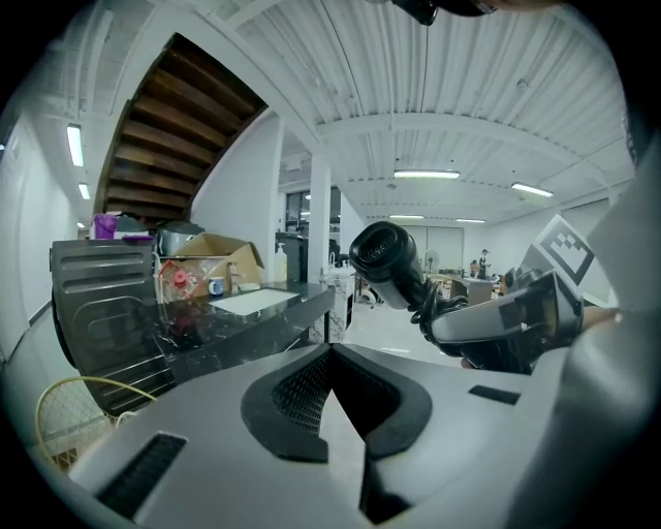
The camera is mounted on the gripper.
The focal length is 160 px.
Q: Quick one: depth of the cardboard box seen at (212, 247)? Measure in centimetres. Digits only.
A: 108.0
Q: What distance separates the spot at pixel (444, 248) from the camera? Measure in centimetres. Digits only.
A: 441.9
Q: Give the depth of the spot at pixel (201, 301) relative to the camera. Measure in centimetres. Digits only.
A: 59.1
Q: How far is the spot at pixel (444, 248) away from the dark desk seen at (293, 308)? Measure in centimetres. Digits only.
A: 549.1
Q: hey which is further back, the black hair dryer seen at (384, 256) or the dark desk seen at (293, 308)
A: dark desk
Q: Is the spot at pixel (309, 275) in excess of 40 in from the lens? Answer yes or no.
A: Yes
